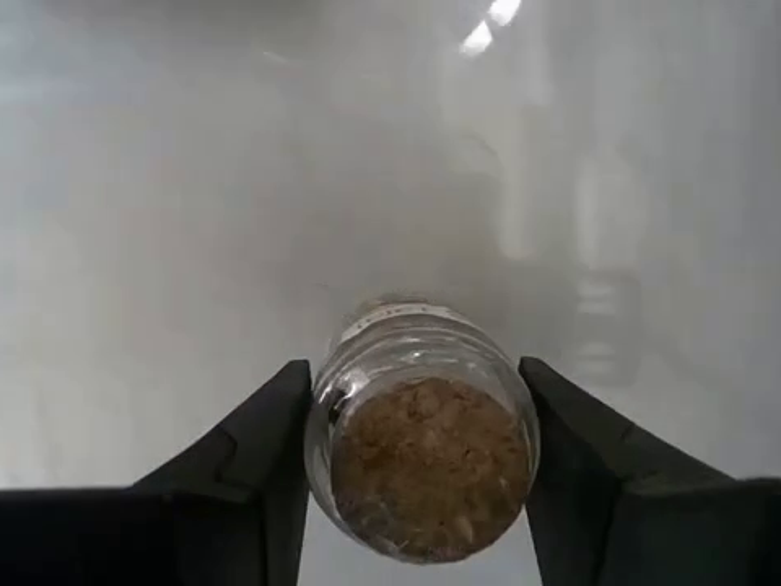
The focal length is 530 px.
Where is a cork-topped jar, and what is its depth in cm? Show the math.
Location: (422, 440)
Edges: (315, 397), (534, 470)
Size in the image = sqrt((534 - 315)^2 + (470 - 397)^2) = 231 px
Actual size ≈ 3.5 cm
Distance = focal length * actual size / size in the image = 530 * 3.5 / 231 = 8.0 cm
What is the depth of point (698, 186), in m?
0.13
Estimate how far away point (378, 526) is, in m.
0.08
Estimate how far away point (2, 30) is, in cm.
15.1
